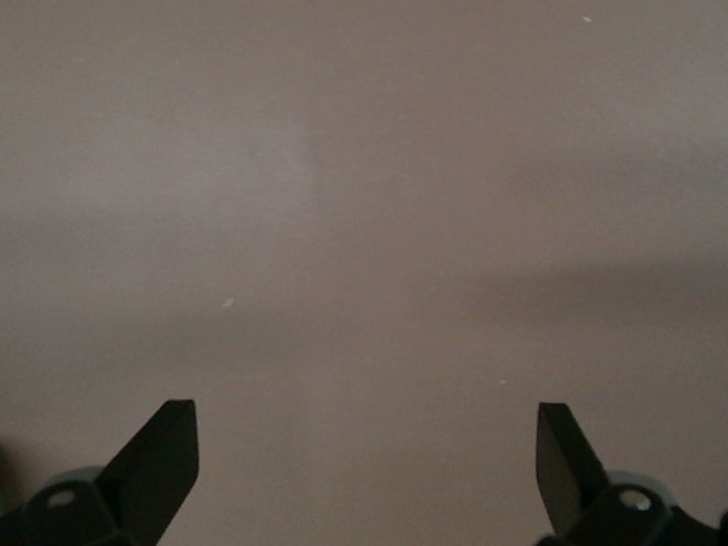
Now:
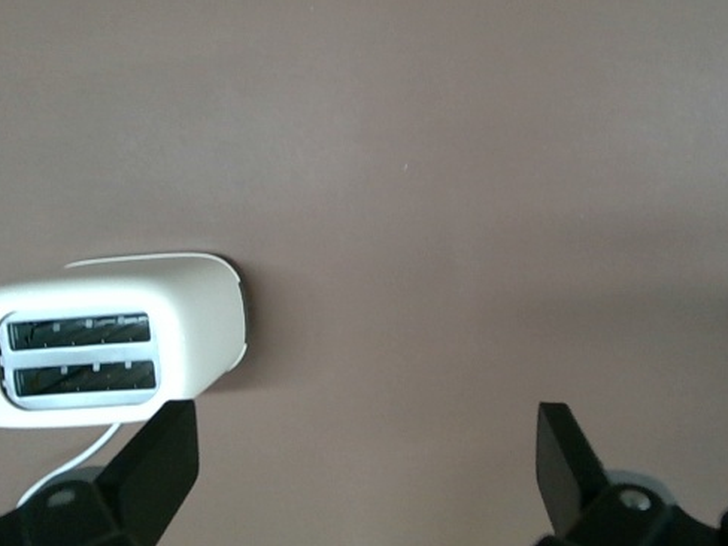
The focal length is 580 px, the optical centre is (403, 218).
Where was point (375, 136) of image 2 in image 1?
[181, 256]
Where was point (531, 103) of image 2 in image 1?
[420, 204]
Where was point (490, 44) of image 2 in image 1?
[351, 109]
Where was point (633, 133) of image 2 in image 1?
[585, 250]
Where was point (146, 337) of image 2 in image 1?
out of view
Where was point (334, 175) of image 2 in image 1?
[125, 314]
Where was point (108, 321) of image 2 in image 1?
out of view
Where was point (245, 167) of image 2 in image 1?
out of view
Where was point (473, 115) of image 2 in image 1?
[329, 223]
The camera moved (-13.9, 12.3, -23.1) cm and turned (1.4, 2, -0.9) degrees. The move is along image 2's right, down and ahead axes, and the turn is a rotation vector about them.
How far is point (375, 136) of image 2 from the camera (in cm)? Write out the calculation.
Same point in image 1: (181, 256)
Lens distortion: small
Without the rotation = (181, 256) rotated by (-1.4, -2, 0.9) degrees = (156, 267)
Shift in x = 156 - 375 = -219 px
Pixels from centre = 156 - 403 = -247 px
Depth = (focal length · move right - pixels from centre · move ahead) / shift = (580 · (-13.9) - (-247) · (-23.1)) / (-219) = (-8062 - 5705.7) / (-219) = -13767.7 / (-219) = 62.9 cm
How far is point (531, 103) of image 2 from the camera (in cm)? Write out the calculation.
Same point in image 1: (420, 204)
Lens distortion: small
Without the rotation = (420, 204) rotated by (-1.4, -2, 0.9) degrees = (400, 218)
Shift in x = 400 - 531 = -131 px
Pixels from centre = 400 - 403 = -3 px
Depth = (focal length · move right - pixels from centre · move ahead) / shift = (580 · (-13.9) - (-3) · (-23.1)) / (-131) = (-8062 - 69.3) / (-131) = -8131.3 / (-131) = 62.1 cm
